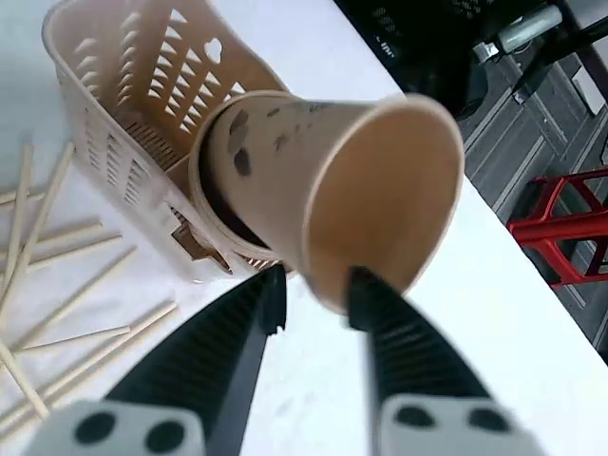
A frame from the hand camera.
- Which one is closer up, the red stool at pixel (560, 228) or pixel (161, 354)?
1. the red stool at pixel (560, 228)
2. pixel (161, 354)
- 2. pixel (161, 354)
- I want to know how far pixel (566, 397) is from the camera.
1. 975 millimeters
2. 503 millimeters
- 2. 503 millimeters
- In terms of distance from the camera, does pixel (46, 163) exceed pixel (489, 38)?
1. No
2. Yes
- 1. No
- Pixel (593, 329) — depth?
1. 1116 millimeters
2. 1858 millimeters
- 2. 1858 millimeters
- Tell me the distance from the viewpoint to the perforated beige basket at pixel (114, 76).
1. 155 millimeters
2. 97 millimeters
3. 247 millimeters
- 3. 247 millimeters
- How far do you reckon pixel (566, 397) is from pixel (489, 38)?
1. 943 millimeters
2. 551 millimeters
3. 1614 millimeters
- 2. 551 millimeters
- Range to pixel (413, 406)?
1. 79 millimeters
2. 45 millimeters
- 1. 79 millimeters
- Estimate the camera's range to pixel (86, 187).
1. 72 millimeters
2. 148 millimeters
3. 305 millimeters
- 3. 305 millimeters
